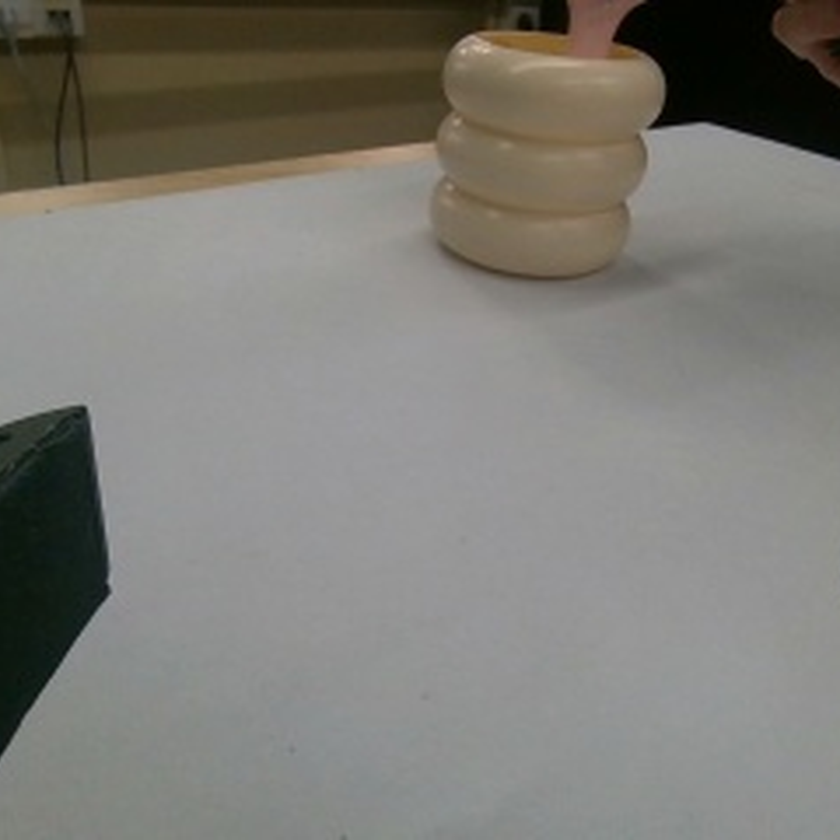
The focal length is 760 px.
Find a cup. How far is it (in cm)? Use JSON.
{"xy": [547, 159], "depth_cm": 33.4}
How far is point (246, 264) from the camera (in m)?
0.36
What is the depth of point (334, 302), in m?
0.33
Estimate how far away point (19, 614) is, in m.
0.07
